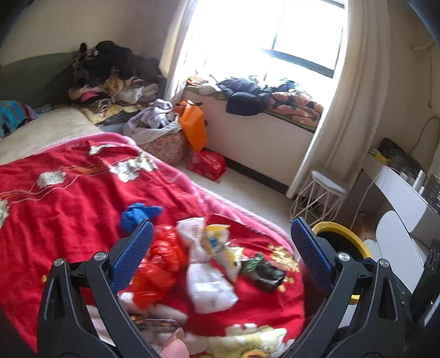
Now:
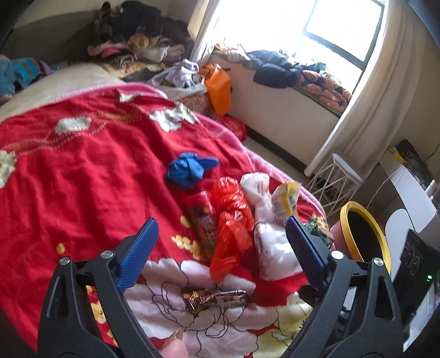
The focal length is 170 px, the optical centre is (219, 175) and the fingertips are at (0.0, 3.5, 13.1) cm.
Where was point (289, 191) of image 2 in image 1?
[212, 234]
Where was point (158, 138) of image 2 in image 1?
[115, 191]
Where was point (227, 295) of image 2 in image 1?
[157, 321]
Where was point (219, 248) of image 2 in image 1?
[135, 284]
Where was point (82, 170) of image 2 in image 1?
[57, 220]
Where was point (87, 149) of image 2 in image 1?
[61, 202]
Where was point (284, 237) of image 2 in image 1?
[207, 277]
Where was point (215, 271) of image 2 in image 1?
[137, 302]
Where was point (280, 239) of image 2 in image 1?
[202, 279]
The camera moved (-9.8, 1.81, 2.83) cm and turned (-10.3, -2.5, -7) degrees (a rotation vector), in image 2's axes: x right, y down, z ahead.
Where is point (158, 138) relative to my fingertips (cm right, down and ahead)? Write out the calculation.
In image 1: (115, 191)
Lens distortion: too large to triangulate
Estimated depth ≈ 30.4 cm
Right of the camera ≈ -11.7 cm
Down from the camera ≈ -7.0 cm
From the fingertips = (right, down, depth) - fingertips = (-11.7, -7.0, 30.4) - (0.0, 3.5, 13.1) = (-11.7, -10.5, 17.3) cm
Between the fingers? no
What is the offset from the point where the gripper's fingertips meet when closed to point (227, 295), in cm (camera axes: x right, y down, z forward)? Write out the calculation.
In image 1: (157, 321)
Lens distortion: too large to triangulate
Estimated depth ≈ 14.4 cm
Right of the camera ≈ 0.9 cm
Down from the camera ≈ 12.4 cm
From the fingertips = (right, down, depth) - fingertips = (0.9, 12.4, 14.4) - (0.0, 3.5, 13.1) = (0.9, 8.9, 1.3) cm
Between the fingers? no
